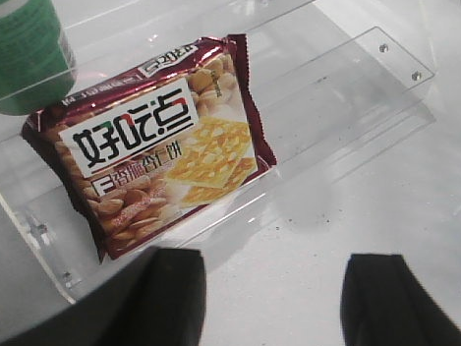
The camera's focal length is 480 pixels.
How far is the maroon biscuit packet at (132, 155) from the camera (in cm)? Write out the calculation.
Real span ≈ 13.4 cm
Edges: (66, 189), (251, 97)
Span in pixels = sqrt((251 - 66)^2 + (189 - 97)^2) = 207 px
Depth = focal length * real span / span in pixels = 480 * 13.4 / 207 = 31.1 cm
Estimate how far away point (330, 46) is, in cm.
49.4
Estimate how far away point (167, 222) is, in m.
0.348
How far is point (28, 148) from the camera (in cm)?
41.1
